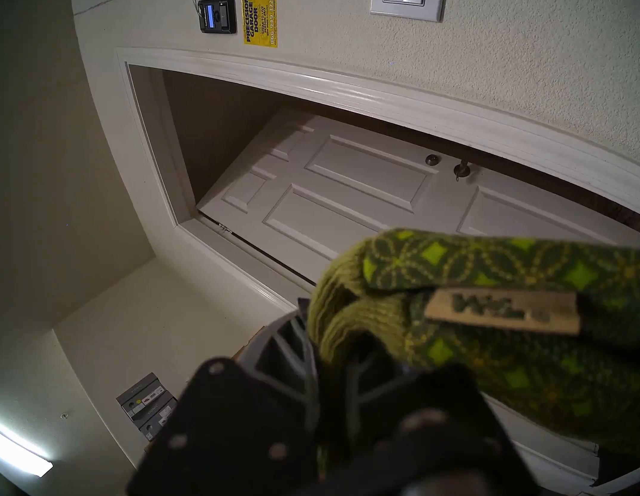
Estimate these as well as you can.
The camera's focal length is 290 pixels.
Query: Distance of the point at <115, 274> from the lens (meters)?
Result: Looks like 1.95 m.
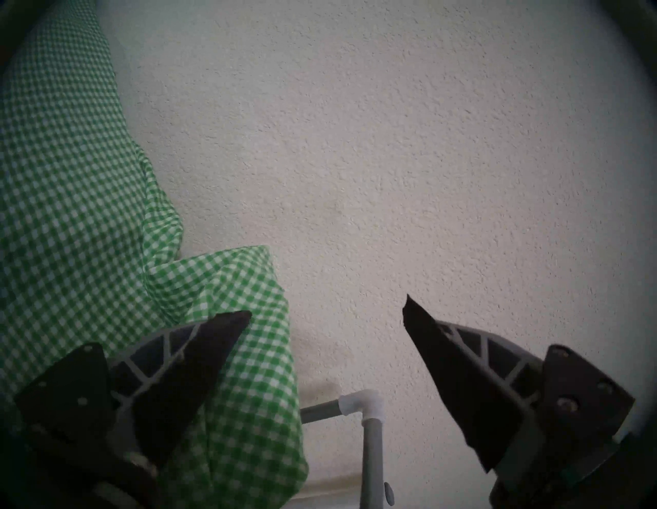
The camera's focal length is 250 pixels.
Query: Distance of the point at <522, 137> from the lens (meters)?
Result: Looks like 0.18 m.
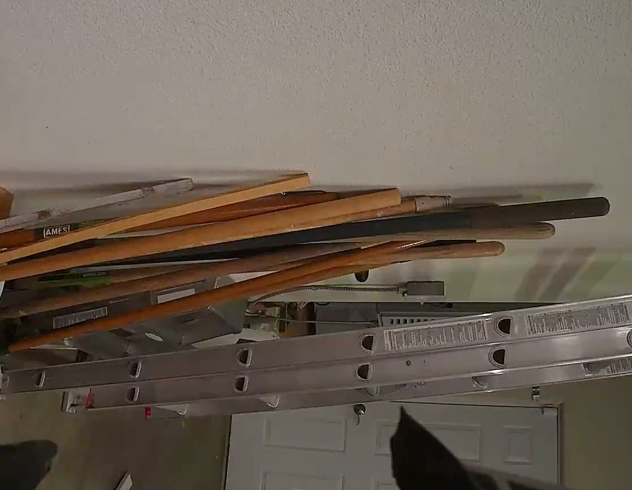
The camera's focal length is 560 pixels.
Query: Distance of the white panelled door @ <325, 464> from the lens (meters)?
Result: Looks like 4.10 m.
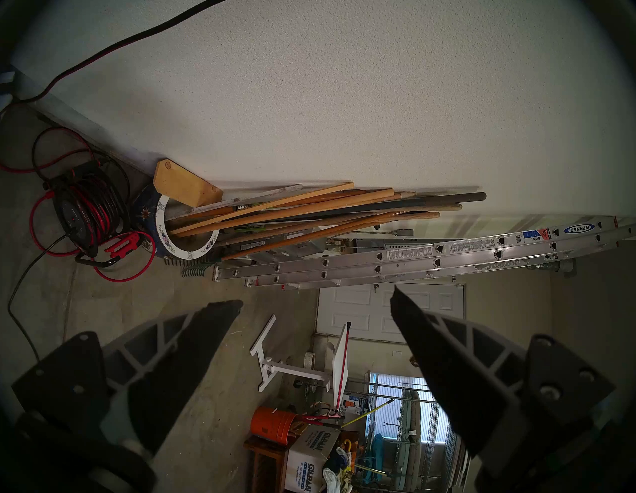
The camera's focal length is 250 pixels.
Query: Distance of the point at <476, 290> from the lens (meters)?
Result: Looks like 3.54 m.
